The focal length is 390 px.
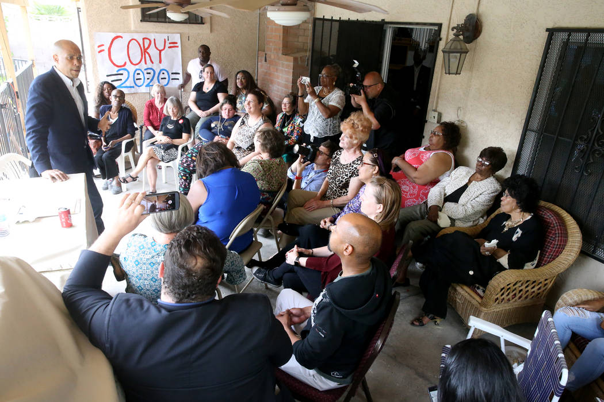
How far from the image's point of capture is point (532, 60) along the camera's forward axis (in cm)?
295

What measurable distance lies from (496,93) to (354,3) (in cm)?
158

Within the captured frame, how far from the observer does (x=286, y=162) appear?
170 inches

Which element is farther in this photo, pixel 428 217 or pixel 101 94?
pixel 101 94

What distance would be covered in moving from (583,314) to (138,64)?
20.6 ft

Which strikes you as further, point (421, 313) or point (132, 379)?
point (421, 313)

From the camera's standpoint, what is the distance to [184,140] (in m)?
4.55

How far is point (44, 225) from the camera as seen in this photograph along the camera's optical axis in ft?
6.88

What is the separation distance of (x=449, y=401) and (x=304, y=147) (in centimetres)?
308

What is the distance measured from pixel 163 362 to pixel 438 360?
6.07 ft

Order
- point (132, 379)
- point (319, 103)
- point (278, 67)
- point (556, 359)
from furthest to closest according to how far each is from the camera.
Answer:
1. point (278, 67)
2. point (319, 103)
3. point (556, 359)
4. point (132, 379)

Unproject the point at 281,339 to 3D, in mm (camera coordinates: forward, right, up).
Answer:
(1263, -67, -442)

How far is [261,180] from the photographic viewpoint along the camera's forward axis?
2.99 meters

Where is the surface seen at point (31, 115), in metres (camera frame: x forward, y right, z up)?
(2.65, -1.81, 0.58)

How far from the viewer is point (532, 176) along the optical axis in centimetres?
303

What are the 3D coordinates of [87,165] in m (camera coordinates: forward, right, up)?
(3.13, -1.70, 0.28)

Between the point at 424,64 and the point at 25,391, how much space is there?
4281 millimetres

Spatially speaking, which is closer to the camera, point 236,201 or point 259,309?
point 259,309

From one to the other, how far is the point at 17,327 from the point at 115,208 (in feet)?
1.85

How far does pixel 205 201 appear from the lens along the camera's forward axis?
2463 millimetres

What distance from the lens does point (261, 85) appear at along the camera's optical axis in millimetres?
6715

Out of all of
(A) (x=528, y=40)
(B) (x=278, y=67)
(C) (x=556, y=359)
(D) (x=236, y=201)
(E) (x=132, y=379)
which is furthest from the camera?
(B) (x=278, y=67)

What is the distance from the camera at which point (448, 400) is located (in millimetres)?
1210
